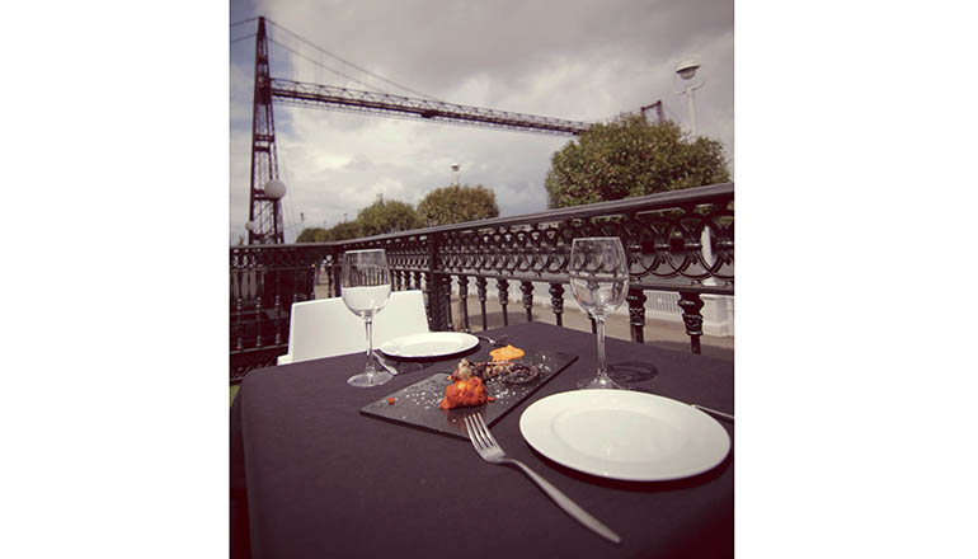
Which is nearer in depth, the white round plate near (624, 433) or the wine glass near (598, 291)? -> The white round plate.
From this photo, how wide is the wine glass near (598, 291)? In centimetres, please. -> 7.2 cm.
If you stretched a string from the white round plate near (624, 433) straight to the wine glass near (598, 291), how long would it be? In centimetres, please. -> 19.1 cm.
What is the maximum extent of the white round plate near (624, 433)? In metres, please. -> 0.195 m.
